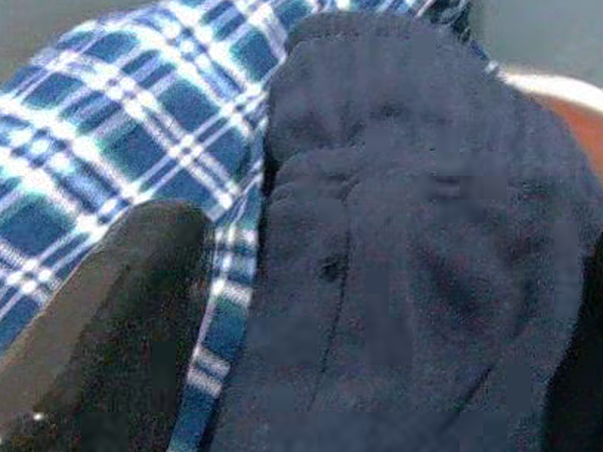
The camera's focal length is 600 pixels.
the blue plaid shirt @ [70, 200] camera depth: 12.1 cm
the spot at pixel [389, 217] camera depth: 10.3 cm
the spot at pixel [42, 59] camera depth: 14.3 cm
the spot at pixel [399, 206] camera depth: 10.5 cm
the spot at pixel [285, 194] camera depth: 11.1 cm
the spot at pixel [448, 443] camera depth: 8.6 cm
